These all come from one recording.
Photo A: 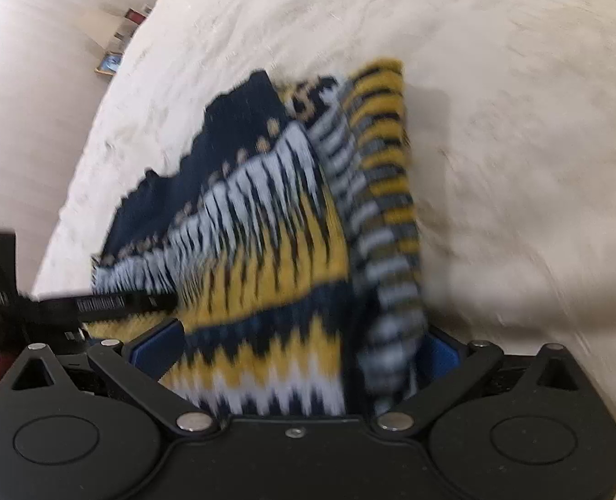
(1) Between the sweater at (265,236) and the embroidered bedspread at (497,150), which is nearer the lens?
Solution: embroidered bedspread
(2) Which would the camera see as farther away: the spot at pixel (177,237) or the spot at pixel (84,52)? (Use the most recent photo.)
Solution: spot at pixel (84,52)
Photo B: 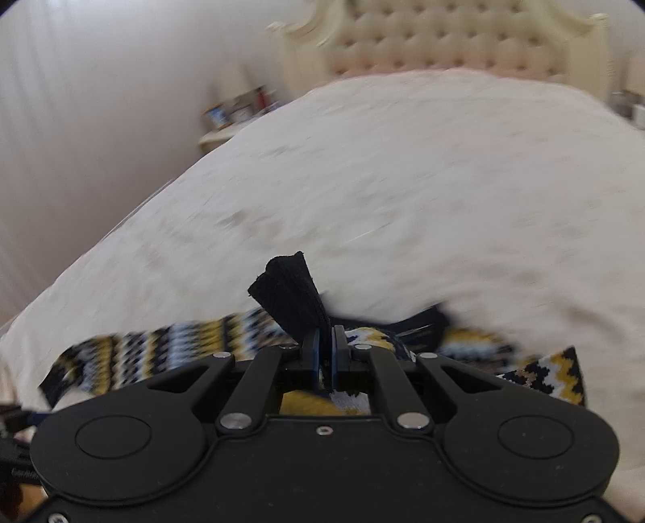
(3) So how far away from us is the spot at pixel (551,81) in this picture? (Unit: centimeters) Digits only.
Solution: 88.6
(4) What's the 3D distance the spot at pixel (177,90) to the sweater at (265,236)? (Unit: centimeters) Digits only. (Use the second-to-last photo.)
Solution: 30.2
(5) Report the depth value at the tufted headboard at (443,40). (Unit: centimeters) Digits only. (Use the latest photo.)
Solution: 102.6
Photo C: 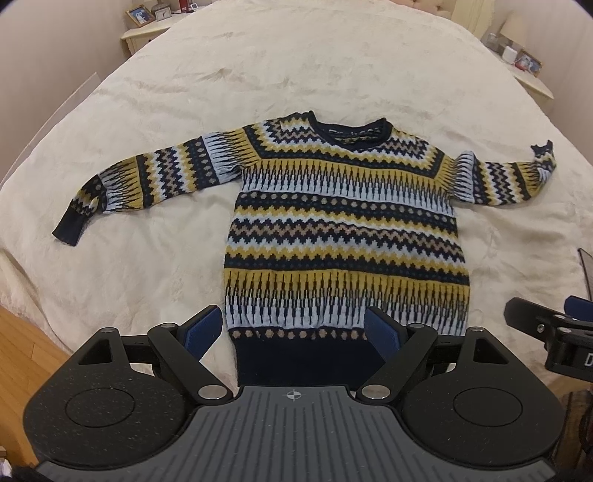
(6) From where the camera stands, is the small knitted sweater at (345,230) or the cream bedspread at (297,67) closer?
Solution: small knitted sweater
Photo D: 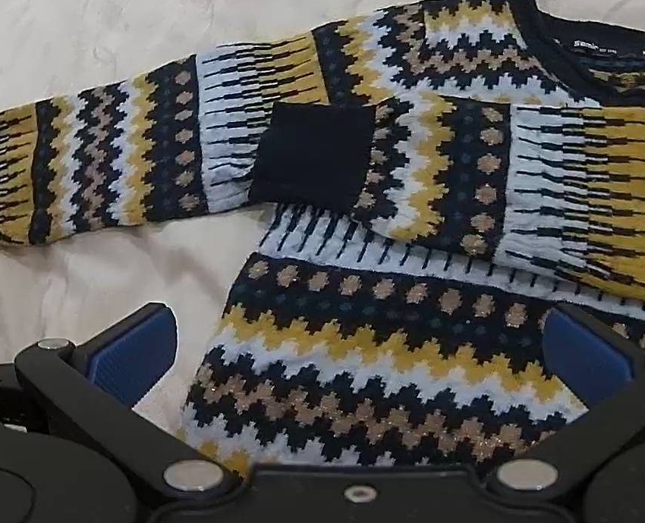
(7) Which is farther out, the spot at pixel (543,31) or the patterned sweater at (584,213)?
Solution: spot at pixel (543,31)
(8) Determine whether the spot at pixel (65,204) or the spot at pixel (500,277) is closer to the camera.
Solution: spot at pixel (500,277)
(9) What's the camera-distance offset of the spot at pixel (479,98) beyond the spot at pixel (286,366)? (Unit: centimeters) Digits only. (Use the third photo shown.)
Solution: 28.1
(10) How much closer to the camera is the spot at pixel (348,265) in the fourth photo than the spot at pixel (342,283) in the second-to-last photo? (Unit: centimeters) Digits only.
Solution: 8.9
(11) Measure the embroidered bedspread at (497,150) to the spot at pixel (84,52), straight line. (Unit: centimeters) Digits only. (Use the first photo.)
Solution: 211.6
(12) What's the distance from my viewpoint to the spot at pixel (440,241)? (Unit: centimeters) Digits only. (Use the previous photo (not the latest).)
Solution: 39.2
